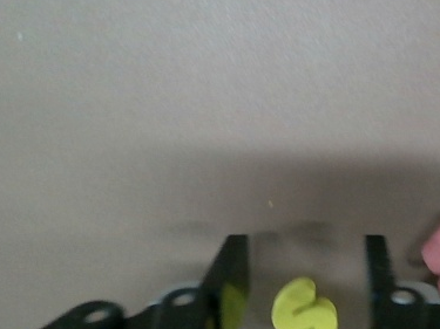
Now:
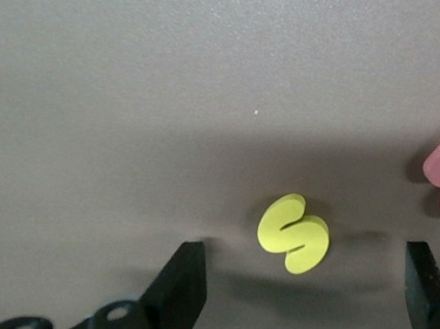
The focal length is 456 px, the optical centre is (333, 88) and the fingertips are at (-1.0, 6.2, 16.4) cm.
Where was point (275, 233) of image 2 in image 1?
[288, 318]
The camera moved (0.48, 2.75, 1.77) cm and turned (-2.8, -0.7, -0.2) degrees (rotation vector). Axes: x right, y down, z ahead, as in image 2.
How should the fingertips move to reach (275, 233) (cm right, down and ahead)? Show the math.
Same point in image 1: (288, 318)
Lens distortion: small
Without the rotation = (288, 318) rotated by (2.8, 0.7, 0.2) degrees = (294, 290)
Parallax in y = 290 - 233 = 57 px
Pixels from centre = 290 - 88 = 202 px
Depth = (focal length * move down - pixels from centre * move ahead) / parallax = (456 * 2.75 - 202 * 1.77) / 57 = (1254 - 357.54) / 57 = 896.46 / 57 = 15.7 cm
Right of the camera = (x - centre x) * depth / focal length = (275 - 333) * 15.7 / 456 = -2.0 cm
Down from the camera = (y - centre y) * depth / focal length = (233 - 88) * 15.7 / 456 = 5.0 cm
Offset = (right, down, depth) - fingertips = (-2.0, 5.0, 15.7) - (-1.0, 6.2, 16.4) = (-1.0, -1.2, -0.7) cm
Between the fingers? maybe
